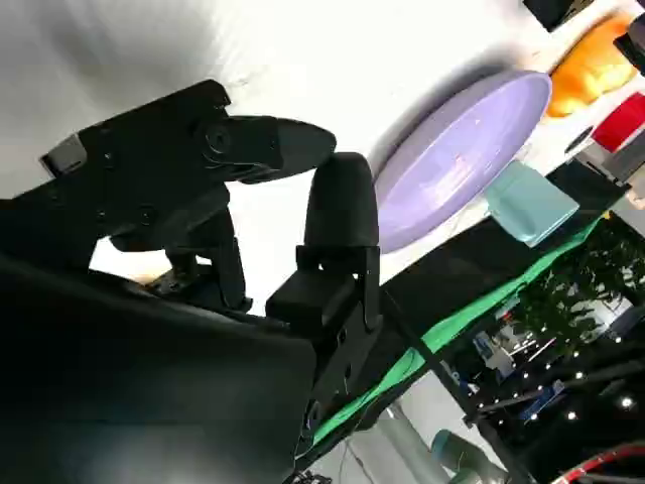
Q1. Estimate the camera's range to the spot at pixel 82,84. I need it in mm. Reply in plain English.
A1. About 126 millimeters.

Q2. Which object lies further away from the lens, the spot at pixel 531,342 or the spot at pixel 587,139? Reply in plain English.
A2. The spot at pixel 531,342 is deeper.

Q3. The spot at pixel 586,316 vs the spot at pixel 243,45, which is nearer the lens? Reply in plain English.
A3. the spot at pixel 243,45

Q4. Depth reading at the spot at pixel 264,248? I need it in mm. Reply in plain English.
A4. That's 280 millimeters.

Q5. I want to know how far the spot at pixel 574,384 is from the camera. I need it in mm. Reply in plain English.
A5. About 4793 millimeters.

